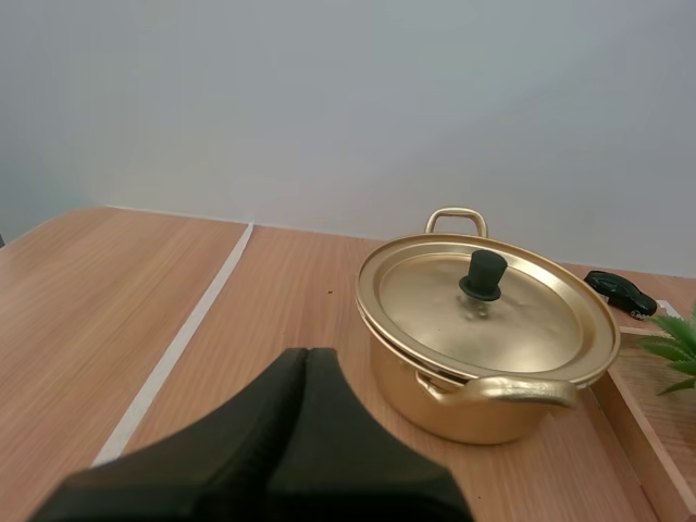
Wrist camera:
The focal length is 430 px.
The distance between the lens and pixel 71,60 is 0.43 m.
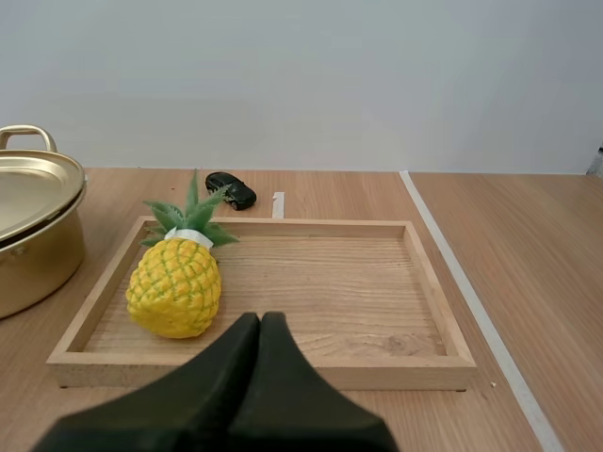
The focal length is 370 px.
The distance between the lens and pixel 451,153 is 0.48 m.
